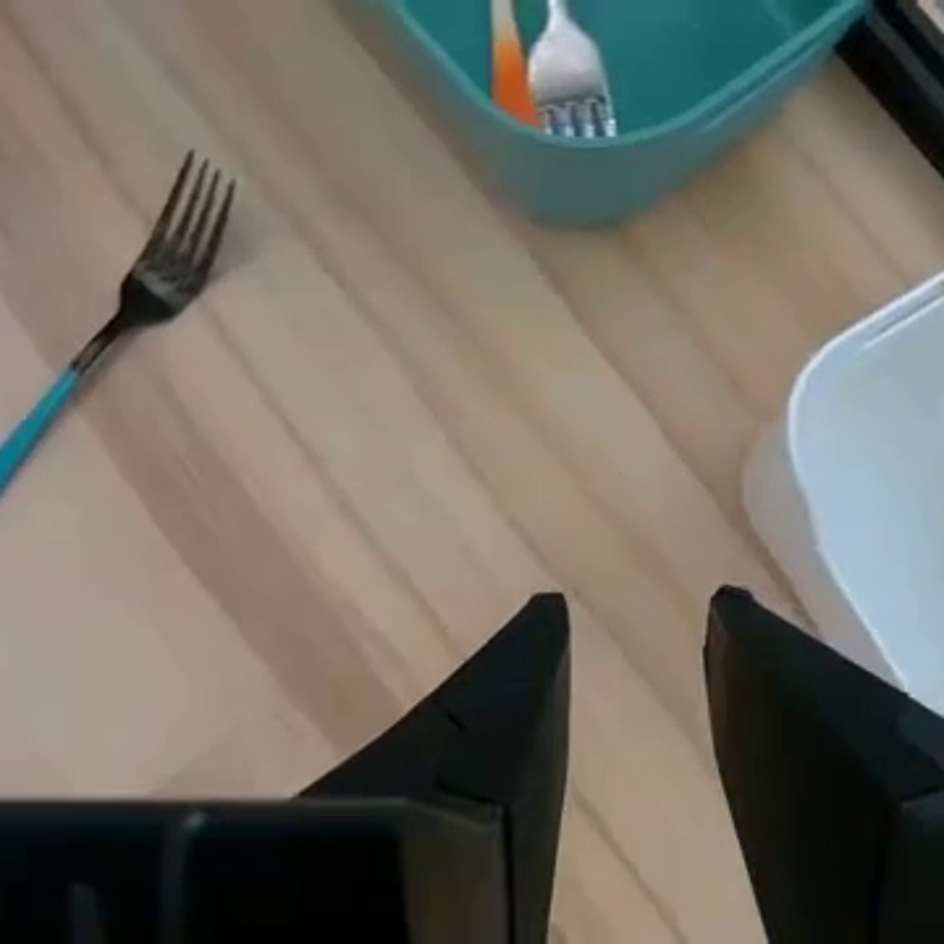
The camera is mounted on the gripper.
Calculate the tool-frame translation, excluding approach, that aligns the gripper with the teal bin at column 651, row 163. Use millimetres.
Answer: To line the gripper up with the teal bin at column 651, row 163 in its own frame, it should move 12 millimeters right and 54 millimeters up.
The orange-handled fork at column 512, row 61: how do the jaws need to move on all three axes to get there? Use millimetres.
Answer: The orange-handled fork at column 512, row 61 is 29 millimeters left, 85 millimeters up and 216 millimeters forward.
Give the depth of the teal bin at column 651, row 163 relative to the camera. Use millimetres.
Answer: 224 millimeters, roughly.
